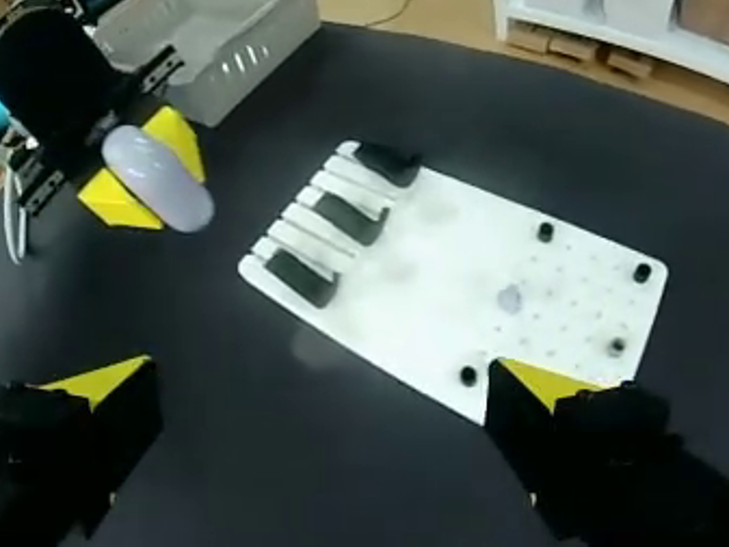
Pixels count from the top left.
Prompt: Depth of point x=444, y=158 from the viewer? No need to be exact.
Response: 38 cm

Prompt: For this image, determine the depth of point x=202, y=11. No need to be exact.
Response: 64 cm

Prompt: Can you see whether point x=671, y=33 or point x=124, y=511 is farther from the camera?
Response: Point x=671, y=33

Prompt: How far from the camera would you say point x=401, y=344 is? No need to be exact.
Response: 31 cm

Prompt: Let me check the distance from point x=202, y=11 to point x=405, y=7. No need to be exact.
Response: 153 cm

Prompt: How much extra depth does point x=405, y=7 have over point x=405, y=372? No need to be exact.
Response: 156 cm

Prompt: In three-dimensional space, how far apart are point x=444, y=158 and point x=401, y=344? No need to be exact.
Response: 17 cm

